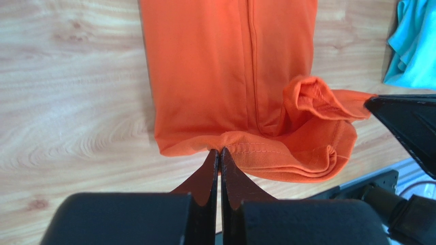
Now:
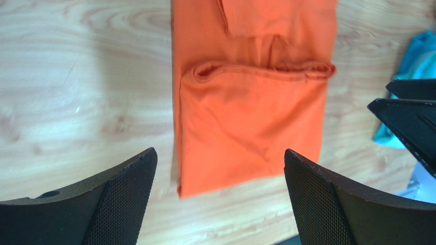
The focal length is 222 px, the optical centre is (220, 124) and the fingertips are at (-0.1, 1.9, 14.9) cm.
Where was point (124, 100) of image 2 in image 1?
[78, 0]
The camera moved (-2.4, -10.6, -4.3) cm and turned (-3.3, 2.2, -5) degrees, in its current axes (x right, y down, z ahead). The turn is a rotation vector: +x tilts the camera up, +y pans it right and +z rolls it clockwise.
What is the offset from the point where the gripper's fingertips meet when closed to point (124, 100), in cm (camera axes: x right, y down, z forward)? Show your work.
Match in image 1: (78, 0)
Lens distortion: small
Corrected for the turn = (78, 0) rotated by (3.3, -2.2, 5) degrees = (73, -34)
Shift in y = -34 - 100 = -134 px
Pixels from centre = -34 - 124 = -158 px
Depth = (focal length * move down - pixels from centre * move ahead) / shift = (222 * (-10.6) - (-158) * (-4.3)) / (-134) = (-2353.2 - 679.4) / (-134) = -3032.6 / (-134) = 22.6 cm
Right of the camera = (x - centre x) * depth / focal length = (124 - 220) * 22.6 / 222 = -9.8 cm
Down from the camera = (y - centre y) * depth / focal length = (100 - 124) * 22.6 / 222 = -2.4 cm
Offset = (right, down, depth) - fingertips = (-9.8, -2.4, 22.6) - (-0.1, 1.9, 14.9) = (-9.7, -4.3, 7.7) cm
If I closed now, would that point be between the fingertips? no
